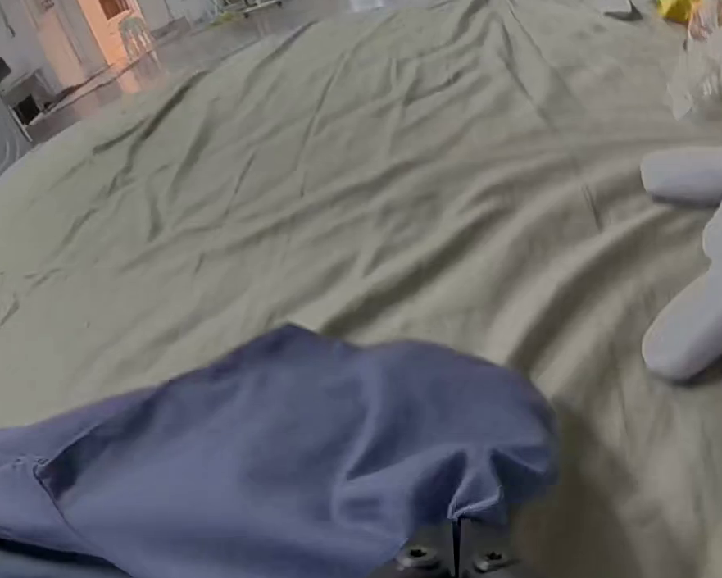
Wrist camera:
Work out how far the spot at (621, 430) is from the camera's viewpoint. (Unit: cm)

17.8 cm.

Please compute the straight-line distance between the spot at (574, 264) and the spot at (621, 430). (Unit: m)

0.107 m.

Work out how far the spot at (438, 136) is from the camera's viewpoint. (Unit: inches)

15.6 in.

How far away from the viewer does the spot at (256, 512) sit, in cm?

16.4 cm.

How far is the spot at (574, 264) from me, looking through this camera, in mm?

250 mm.

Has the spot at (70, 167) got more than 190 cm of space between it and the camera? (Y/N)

N.

